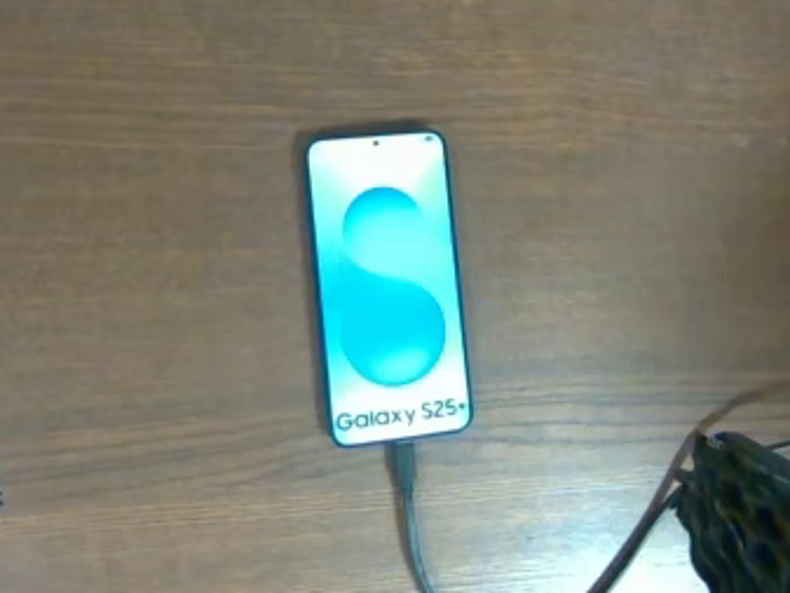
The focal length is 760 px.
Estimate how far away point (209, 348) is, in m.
0.384
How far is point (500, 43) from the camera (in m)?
0.425
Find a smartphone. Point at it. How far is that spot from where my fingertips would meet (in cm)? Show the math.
Where the fingertips would meet: pixel (340, 467), depth: about 9.5 cm
Smartphone: pixel (397, 371), depth: about 39.2 cm
Ahead = object depth - fingertip depth = 39.2 - 9.5 = 29.7 cm
Right of the fingertips: about 2.6 cm
Down from the fingertips: about 5.5 cm
Total distance = sqrt(ahead^2 + right^2 + down^2) = sqrt(29.7^2 + 2.6^2 + 5.5^2) = 30.3 cm
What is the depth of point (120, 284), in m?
0.378
